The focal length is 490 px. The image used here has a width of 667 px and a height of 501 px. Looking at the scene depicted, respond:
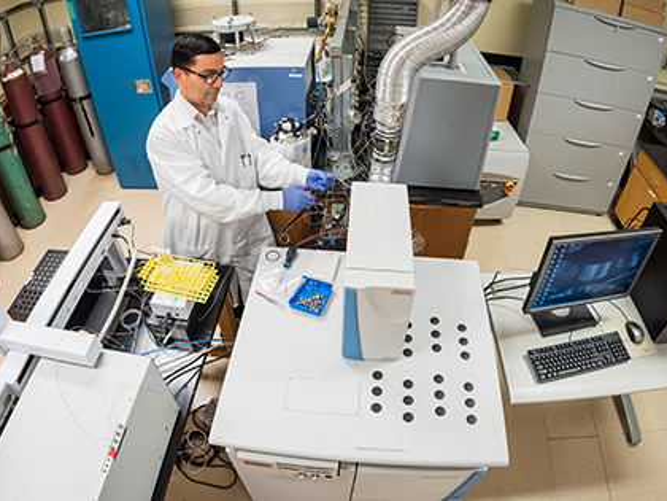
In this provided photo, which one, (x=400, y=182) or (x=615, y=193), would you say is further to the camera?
(x=615, y=193)

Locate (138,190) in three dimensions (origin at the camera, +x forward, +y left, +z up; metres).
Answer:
(3.61, 1.45, 0.45)

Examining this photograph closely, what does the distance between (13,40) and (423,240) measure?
3.10 meters

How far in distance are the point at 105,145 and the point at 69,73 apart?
58cm

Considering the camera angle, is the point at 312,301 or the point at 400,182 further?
the point at 400,182

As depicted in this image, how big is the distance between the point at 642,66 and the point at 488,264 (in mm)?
1393

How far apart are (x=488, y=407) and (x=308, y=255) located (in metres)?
0.80

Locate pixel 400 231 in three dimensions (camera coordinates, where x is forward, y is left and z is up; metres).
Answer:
(1.38, -0.19, 0.05)

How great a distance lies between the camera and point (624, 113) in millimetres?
2973

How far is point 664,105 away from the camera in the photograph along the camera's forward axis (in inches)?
125

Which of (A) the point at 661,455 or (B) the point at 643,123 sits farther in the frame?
(B) the point at 643,123

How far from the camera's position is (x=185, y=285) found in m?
1.60

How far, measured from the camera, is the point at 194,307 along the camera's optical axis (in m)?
1.61

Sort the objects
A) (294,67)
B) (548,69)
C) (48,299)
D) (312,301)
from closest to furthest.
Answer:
(48,299)
(312,301)
(294,67)
(548,69)

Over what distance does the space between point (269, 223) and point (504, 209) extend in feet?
5.64

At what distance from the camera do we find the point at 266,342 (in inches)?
60.5

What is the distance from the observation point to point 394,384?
1461 millimetres

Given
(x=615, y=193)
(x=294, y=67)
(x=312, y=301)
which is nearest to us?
(x=312, y=301)

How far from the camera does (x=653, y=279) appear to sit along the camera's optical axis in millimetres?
1743

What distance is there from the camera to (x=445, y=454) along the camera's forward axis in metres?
1.33

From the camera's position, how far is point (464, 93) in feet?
6.08

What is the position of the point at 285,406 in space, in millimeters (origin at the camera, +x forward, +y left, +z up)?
(1391, 139, -444)

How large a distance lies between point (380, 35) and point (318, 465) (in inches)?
91.4
